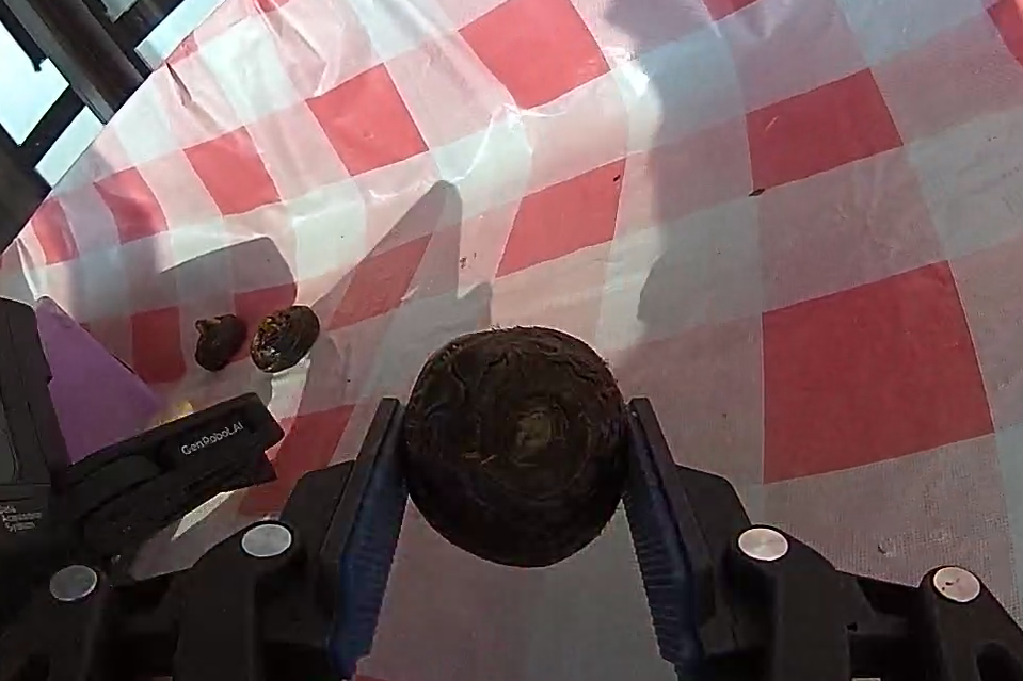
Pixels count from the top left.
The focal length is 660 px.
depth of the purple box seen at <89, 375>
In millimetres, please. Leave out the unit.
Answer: 300
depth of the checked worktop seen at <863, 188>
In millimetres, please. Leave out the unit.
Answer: 188
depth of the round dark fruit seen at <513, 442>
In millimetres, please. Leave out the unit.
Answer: 102
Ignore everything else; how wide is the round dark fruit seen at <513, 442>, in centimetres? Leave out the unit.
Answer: 3.7
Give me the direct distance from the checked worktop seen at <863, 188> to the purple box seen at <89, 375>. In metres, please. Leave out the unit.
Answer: 0.370
